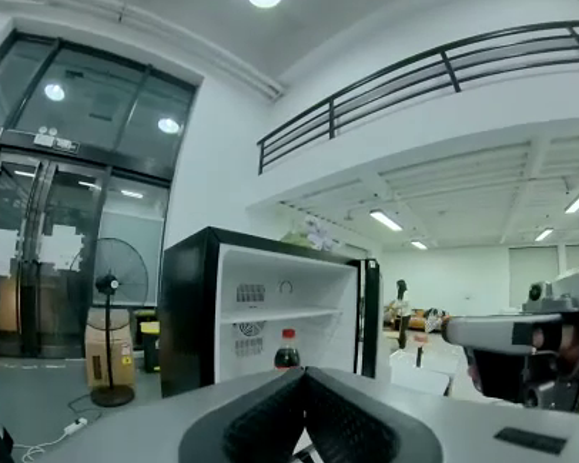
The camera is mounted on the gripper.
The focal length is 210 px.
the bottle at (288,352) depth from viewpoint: 458 mm
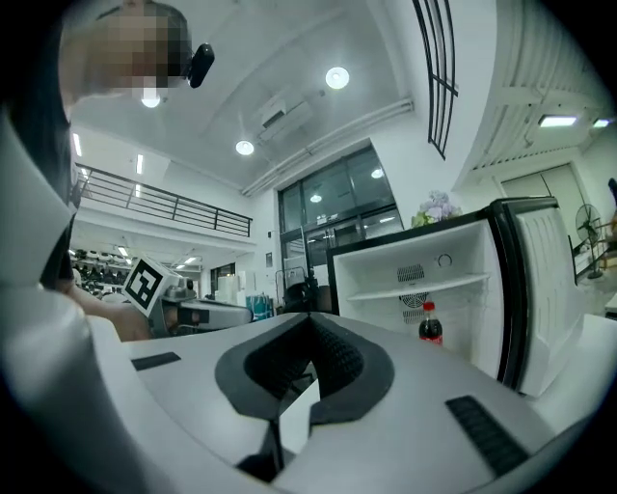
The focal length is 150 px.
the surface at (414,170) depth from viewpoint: 2648 mm
